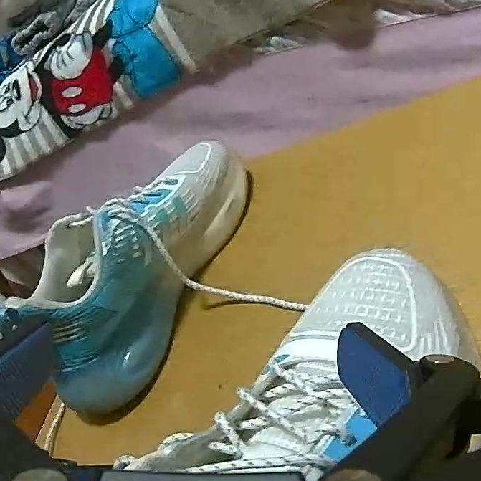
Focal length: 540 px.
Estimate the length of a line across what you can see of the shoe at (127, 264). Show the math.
Physical size: about 11.7 cm
Endpoints: (56, 223), (179, 295)
Size in the image = sqrt((179 - 56)^2 + (295 - 223)^2) = 143 px
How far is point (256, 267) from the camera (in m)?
0.415
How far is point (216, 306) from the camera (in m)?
0.408
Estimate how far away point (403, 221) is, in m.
0.351
